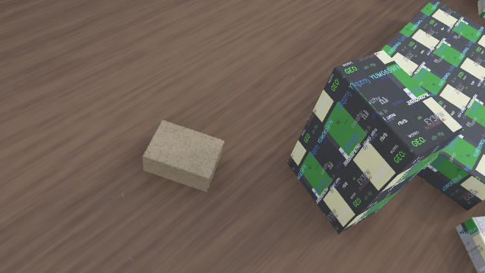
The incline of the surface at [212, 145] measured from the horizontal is 0 degrees.
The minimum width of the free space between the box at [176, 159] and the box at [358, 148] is 65 mm.
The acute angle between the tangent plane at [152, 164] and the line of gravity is 0 degrees.
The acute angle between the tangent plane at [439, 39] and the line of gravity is 90 degrees.
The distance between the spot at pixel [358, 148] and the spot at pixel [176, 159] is 151 mm.
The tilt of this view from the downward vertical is 37 degrees.
